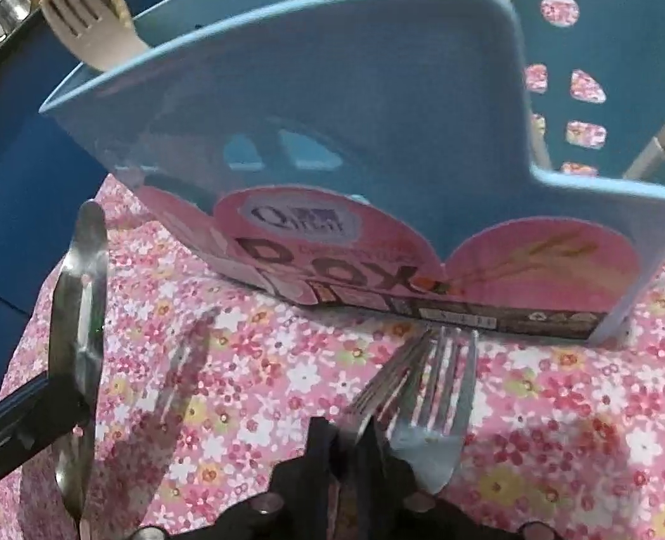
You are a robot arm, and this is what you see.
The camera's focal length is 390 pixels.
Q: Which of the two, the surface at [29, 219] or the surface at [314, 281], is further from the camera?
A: surface at [29, 219]
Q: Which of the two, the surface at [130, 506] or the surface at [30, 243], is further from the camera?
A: surface at [30, 243]
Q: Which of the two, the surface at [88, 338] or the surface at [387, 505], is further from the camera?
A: surface at [88, 338]
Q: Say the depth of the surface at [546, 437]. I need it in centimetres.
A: 9.6
